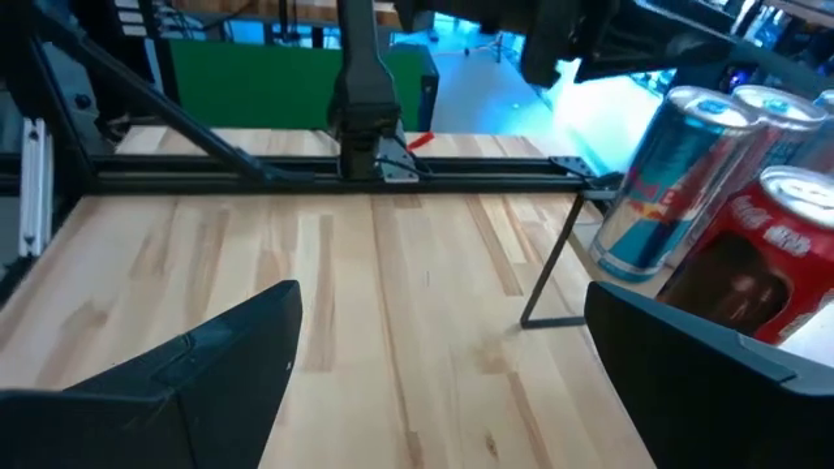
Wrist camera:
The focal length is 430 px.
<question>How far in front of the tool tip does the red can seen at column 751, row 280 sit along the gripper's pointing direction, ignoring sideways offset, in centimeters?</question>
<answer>9.8 cm</answer>
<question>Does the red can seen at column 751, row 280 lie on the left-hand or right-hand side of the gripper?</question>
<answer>right</answer>
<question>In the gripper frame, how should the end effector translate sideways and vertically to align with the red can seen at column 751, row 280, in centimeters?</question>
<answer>16.4 cm to the right, then 4.4 cm down</answer>
